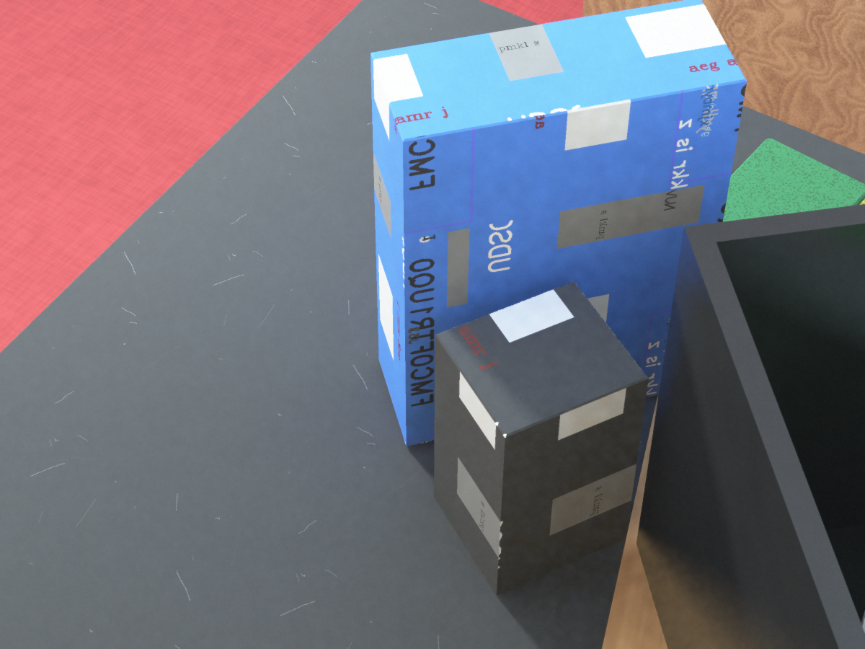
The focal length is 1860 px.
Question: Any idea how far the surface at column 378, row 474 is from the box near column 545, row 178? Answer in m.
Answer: approx. 0.194 metres

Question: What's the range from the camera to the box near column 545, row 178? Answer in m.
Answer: approx. 0.823 metres

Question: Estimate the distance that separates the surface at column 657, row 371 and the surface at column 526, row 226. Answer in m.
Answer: approx. 0.145 metres

